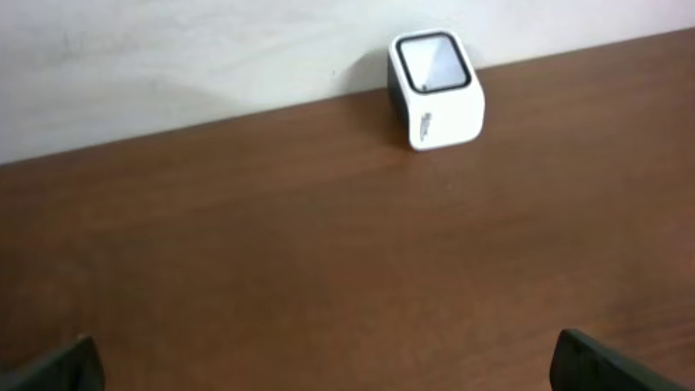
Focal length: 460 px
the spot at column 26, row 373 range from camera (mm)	75
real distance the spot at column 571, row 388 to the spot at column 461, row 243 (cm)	37.6
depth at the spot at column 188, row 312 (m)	0.412
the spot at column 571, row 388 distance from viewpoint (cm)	8.7
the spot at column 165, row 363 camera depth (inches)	15.0
